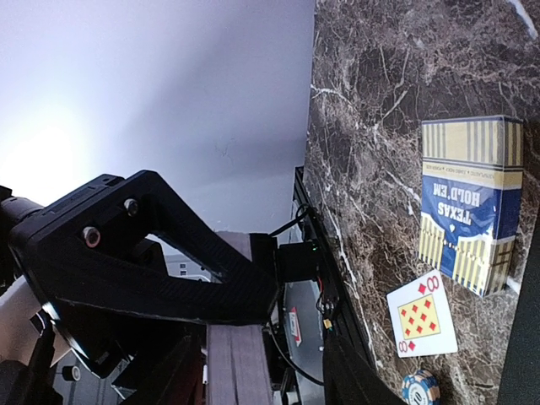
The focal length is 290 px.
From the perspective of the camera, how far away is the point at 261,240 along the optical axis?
42.8 cm

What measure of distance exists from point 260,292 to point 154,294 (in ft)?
0.103

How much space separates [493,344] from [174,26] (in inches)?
21.27

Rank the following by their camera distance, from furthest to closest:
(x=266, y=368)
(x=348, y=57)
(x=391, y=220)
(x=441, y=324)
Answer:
(x=348, y=57), (x=391, y=220), (x=441, y=324), (x=266, y=368)

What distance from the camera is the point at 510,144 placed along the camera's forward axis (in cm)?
9.8

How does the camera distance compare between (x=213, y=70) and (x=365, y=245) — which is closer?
(x=365, y=245)

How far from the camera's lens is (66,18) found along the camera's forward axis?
345mm

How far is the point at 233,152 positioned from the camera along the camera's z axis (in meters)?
0.552

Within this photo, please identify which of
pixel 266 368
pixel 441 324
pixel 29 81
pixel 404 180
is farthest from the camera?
pixel 29 81

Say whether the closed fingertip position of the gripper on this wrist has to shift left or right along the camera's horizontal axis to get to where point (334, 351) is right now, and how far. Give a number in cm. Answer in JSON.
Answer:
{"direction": "right", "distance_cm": 2.3}

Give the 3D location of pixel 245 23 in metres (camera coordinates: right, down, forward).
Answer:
(-0.028, -0.293, 0.409)

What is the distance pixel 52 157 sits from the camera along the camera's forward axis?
494 mm

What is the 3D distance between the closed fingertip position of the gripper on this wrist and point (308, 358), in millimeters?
555

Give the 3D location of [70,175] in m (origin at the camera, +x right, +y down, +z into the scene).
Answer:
(-0.412, -0.060, 0.525)

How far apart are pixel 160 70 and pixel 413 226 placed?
17.54 inches

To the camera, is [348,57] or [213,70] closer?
[348,57]

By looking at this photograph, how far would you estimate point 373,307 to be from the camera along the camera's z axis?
0.917 ft

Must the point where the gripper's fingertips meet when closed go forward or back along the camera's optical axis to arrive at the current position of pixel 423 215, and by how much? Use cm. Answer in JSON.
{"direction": "forward", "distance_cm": 7.2}

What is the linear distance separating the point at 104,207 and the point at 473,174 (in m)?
0.166

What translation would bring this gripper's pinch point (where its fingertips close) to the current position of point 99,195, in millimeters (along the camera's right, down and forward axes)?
(-64, -55, 7)

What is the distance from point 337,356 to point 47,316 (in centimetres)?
12.5

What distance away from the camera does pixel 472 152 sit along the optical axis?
0.387ft

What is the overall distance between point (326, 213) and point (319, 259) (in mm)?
72

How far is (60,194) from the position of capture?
1.787 feet

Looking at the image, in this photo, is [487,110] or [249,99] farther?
[249,99]

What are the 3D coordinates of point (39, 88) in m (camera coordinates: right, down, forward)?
(-0.421, -0.217, 0.403)

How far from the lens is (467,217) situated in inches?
4.96
